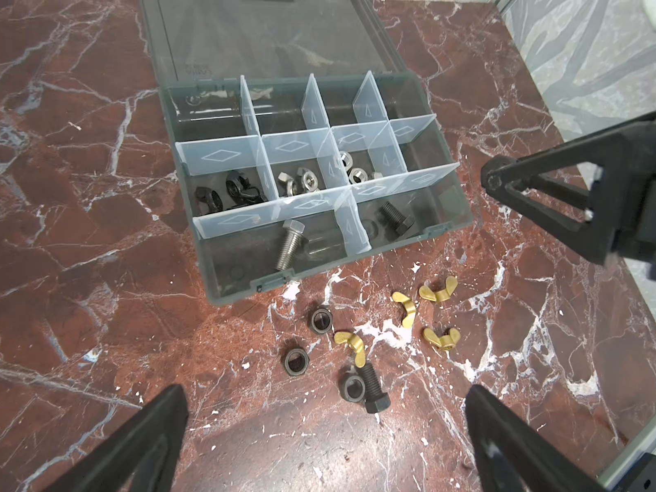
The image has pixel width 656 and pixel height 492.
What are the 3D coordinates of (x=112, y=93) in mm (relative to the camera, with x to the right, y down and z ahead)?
(-222, -147, 284)

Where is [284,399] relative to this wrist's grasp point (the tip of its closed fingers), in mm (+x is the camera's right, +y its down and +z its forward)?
(-41, 87, 170)

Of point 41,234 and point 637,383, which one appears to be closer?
point 41,234

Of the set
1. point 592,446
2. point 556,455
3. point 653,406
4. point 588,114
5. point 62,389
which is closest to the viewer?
point 556,455

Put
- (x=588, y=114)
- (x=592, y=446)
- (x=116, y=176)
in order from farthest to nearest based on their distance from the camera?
(x=588, y=114) → (x=592, y=446) → (x=116, y=176)

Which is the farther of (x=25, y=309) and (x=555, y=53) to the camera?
(x=555, y=53)

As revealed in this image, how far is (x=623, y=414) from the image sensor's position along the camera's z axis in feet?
1.264

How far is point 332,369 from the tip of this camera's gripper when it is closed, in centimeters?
20.2

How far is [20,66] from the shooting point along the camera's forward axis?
0.870 ft

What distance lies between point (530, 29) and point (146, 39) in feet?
2.248

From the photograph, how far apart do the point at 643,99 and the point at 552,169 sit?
0.507 m

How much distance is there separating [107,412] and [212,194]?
191mm

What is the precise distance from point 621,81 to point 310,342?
645 millimetres

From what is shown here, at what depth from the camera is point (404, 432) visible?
0.951 feet

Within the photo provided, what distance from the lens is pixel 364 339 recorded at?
0.301 metres

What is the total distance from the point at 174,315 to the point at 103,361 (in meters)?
0.060

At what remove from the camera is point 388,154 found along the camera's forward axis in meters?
0.322

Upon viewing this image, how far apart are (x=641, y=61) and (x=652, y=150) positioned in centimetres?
52.6

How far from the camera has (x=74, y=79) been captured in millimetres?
277

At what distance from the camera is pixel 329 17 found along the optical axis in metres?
0.399

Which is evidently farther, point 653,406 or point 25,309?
point 653,406

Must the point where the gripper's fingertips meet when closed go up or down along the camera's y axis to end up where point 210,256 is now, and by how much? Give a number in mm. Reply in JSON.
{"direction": "up", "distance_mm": 41}

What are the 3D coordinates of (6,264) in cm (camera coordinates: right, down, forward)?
(-26.4, 1.4, 22.7)

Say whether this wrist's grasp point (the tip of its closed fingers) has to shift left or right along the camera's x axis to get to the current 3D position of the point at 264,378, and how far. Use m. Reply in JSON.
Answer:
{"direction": "left", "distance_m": 0.060}

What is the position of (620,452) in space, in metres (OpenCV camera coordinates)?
(0.391, 0.258, 0.367)

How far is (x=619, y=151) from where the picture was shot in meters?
0.131

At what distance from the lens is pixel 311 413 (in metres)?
0.268
